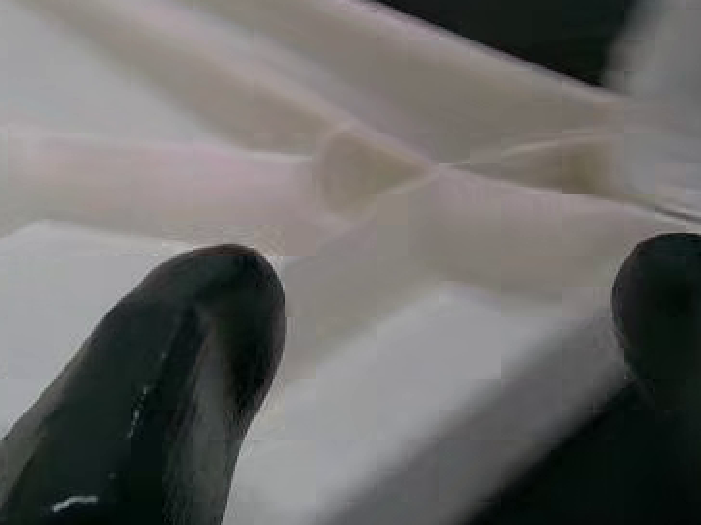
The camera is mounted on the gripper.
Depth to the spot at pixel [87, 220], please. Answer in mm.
231 millimeters
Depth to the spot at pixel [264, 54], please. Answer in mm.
287 millimeters
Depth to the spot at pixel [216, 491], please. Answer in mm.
79 millimeters
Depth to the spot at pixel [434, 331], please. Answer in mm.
167 millimeters
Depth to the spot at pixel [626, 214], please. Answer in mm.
156 millimeters
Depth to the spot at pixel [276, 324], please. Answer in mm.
99 millimeters
